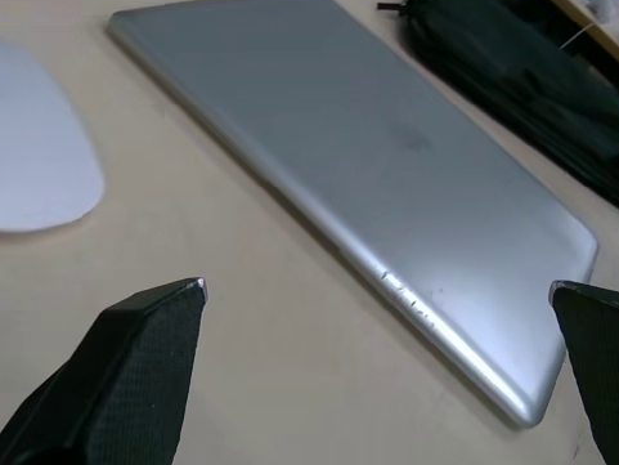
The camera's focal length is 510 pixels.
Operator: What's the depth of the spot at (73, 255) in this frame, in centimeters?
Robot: 18.2 centimeters.
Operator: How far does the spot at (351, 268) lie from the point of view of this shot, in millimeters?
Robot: 244 millimeters.
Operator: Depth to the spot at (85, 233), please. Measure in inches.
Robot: 7.5 inches.
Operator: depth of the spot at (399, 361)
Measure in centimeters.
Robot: 21.7 centimeters.
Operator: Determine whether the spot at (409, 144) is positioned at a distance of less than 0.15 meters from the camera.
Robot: No.
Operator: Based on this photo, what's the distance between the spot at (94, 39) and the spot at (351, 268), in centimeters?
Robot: 18.1 centimeters.
